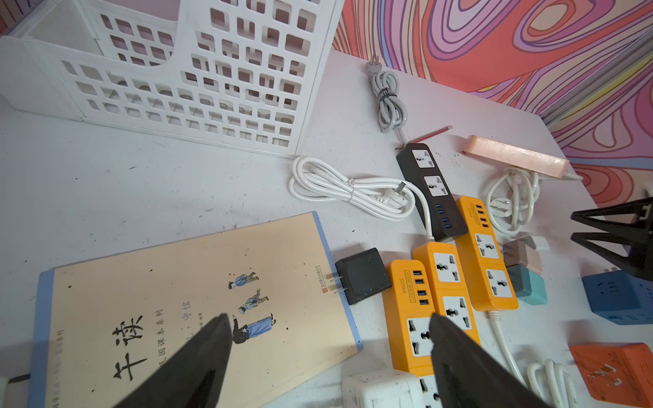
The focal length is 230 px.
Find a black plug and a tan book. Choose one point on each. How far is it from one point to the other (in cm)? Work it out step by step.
Black plug: pixel (420, 170), depth ≈ 36.7 cm
Tan book: pixel (123, 306), depth ≈ 20.5 cm
Offset in the image plane ≈ 35.9 cm
Depth offset = 36.7 - 20.5 = 16.2 cm
Total distance = √(offset in the image plane² + depth offset²) = √(35.9² + 16.2²) = 39.4 cm
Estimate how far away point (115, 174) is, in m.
0.26
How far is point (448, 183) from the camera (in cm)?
42.2
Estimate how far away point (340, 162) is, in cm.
36.3
